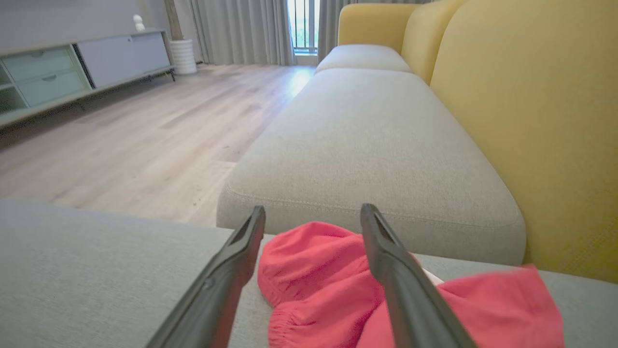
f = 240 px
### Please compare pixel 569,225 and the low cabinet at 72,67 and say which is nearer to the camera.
Pixel 569,225.

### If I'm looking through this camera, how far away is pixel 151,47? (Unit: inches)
85.6 in.

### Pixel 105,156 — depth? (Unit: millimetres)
1232 mm.

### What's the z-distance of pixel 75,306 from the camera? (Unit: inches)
8.3 in.

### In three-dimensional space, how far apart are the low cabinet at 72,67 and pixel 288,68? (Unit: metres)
2.122 m.

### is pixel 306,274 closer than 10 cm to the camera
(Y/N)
N.

